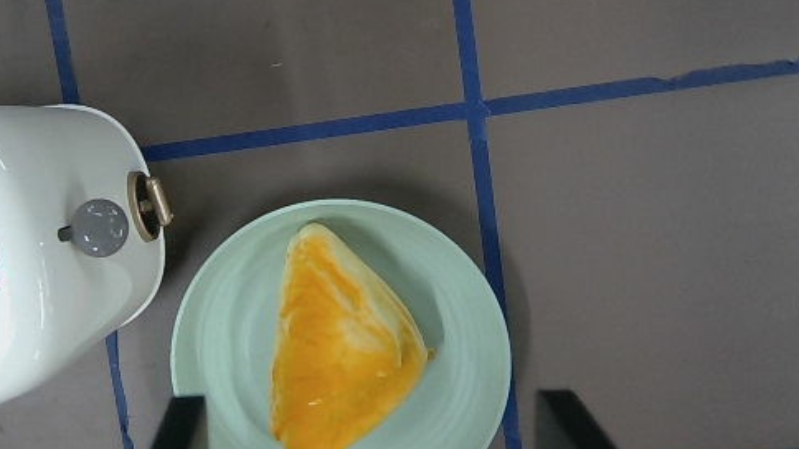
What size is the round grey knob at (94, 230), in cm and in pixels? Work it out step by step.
True span ≈ 2.4 cm
Edge pixels: (82, 252), (112, 202)
Apparent span = sqrt((112 - 82)^2 + (252 - 202)^2) = 58 px
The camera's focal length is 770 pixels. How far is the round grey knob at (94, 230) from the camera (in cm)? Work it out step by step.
Depth = focal length * true span / apparent span = 770 * 2.4 / 58 = 31.9 cm
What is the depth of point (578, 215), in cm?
45.8
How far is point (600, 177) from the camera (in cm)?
45.5
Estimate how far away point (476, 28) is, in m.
0.449
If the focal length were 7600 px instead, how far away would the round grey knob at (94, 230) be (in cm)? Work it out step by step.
Depth = focal length * true span / apparent span = 7600 * 2.4 / 58 = 314.5 cm
